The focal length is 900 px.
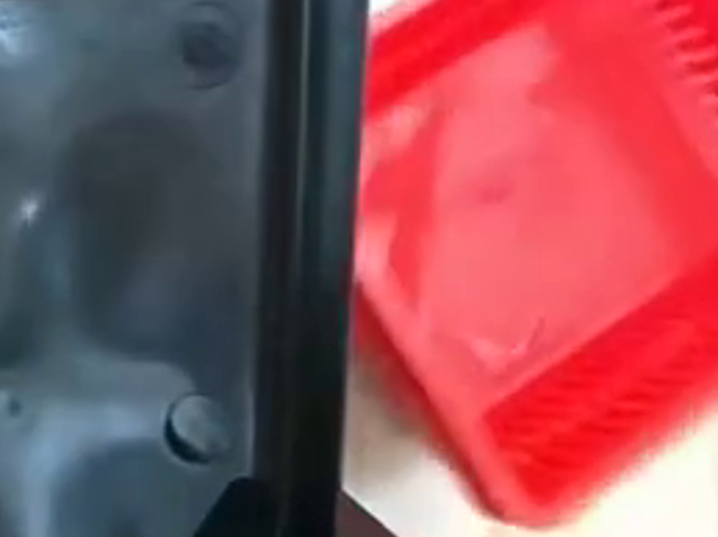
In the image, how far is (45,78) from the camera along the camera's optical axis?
0.150 meters

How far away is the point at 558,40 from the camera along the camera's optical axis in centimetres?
30.3

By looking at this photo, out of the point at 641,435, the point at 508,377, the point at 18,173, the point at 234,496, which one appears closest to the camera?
the point at 234,496

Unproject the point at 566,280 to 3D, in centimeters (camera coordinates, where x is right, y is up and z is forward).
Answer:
(6.1, -0.5, 29.3)

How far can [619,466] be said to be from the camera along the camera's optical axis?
0.705 ft

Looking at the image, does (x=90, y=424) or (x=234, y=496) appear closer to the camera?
(x=234, y=496)

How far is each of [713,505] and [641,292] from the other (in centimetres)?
7.3

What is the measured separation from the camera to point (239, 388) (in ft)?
0.510

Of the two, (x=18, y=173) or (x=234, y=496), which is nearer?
(x=234, y=496)

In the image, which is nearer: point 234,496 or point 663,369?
point 234,496

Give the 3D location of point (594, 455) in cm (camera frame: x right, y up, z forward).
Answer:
(5.4, -4.4, 22.1)

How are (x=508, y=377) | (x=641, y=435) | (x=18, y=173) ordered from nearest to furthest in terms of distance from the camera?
(x=18, y=173) < (x=641, y=435) < (x=508, y=377)

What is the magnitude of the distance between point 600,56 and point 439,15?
87 millimetres

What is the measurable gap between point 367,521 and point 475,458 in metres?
0.123

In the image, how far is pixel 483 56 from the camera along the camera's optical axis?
293 millimetres

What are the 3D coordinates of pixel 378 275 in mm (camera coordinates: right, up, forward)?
(4, -2, 214)

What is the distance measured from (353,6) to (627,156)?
0.247 m

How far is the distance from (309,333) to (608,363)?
205mm

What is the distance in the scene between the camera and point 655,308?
11.39 inches

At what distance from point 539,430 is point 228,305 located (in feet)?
0.390

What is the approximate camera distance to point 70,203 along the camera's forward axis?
15.3 cm

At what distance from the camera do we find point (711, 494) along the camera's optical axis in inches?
12.04

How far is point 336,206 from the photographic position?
74 mm
